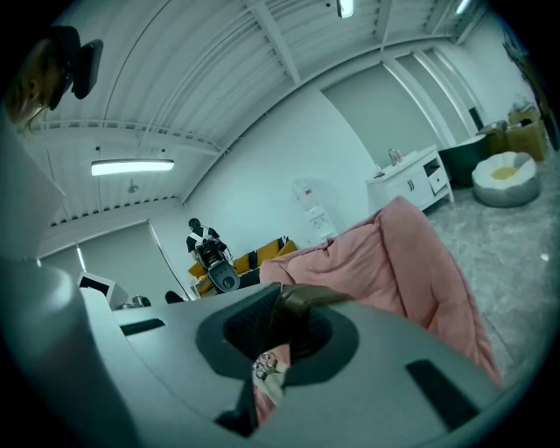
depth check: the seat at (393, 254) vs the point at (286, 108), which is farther The farther one is the point at (286, 108).
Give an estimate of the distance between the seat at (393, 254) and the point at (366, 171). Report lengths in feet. 6.0 ft or so.
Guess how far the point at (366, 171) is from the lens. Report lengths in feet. Around 5.5 ft.
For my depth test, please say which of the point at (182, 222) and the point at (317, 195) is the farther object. The point at (182, 222).
